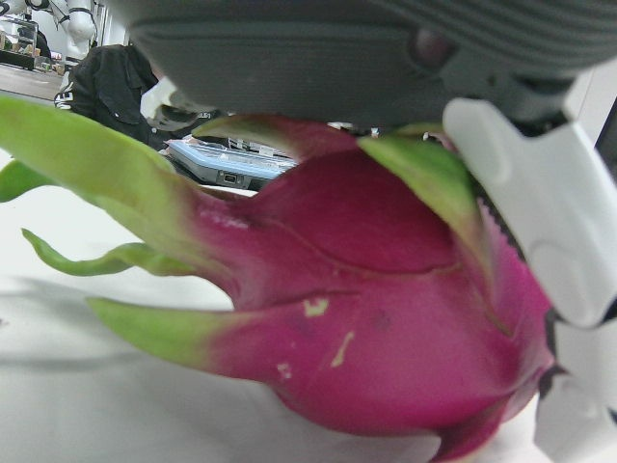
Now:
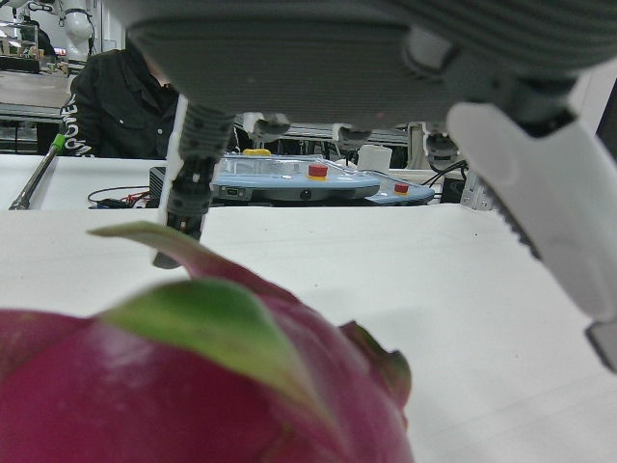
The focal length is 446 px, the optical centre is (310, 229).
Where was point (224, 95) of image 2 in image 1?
on the gripper
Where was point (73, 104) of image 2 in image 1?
[70, 92]
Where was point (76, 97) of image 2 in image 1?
[73, 85]
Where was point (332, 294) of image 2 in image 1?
hidden
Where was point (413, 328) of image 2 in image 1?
hidden
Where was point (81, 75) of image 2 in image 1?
[81, 65]
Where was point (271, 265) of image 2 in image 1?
hidden
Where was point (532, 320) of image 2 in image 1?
hidden
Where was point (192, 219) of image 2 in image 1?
hidden
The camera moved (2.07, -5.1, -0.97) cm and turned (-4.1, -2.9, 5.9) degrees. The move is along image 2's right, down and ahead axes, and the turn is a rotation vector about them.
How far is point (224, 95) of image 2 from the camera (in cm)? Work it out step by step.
In image 1: it moves with the camera, so can't triangulate
Depth by eye ≈ 9.4 cm
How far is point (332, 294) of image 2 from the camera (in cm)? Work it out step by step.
In image 1: hidden, so can't triangulate
Depth by eye ≈ 34.8 cm
